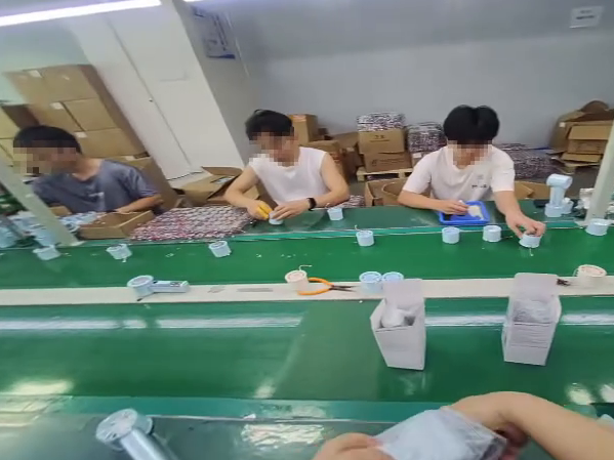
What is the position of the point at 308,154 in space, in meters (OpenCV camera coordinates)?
(0.015, -0.476, 1.539)

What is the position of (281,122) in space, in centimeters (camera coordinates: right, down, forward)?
(-9.1, -54.4, 125.8)

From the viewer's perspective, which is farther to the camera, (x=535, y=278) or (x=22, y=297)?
(x=22, y=297)

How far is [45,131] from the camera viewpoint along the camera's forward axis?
1.848 metres

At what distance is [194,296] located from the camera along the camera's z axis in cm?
106.3

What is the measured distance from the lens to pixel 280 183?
5.554 ft

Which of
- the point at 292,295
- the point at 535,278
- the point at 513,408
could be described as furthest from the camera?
the point at 292,295

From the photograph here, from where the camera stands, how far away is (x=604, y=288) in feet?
2.215

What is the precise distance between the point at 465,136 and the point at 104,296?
136.2 centimetres

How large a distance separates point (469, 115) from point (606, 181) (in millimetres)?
533

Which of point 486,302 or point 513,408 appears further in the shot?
point 486,302

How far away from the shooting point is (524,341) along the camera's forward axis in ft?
1.804

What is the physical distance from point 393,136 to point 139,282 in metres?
3.054

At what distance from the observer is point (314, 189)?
1.587 m

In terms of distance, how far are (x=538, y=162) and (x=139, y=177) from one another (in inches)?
142.10

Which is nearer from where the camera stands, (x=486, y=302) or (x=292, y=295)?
(x=486, y=302)

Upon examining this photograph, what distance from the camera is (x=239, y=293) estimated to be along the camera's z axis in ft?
3.305

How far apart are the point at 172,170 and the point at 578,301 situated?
452.6 cm

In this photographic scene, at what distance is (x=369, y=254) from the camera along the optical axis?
111.8 centimetres

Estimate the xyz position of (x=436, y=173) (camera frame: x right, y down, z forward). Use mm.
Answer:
(586, -340, 1370)

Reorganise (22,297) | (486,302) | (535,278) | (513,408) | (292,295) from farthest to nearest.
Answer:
1. (22,297)
2. (292,295)
3. (486,302)
4. (535,278)
5. (513,408)

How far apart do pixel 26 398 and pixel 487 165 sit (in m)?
1.601

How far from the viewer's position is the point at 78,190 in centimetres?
215.6
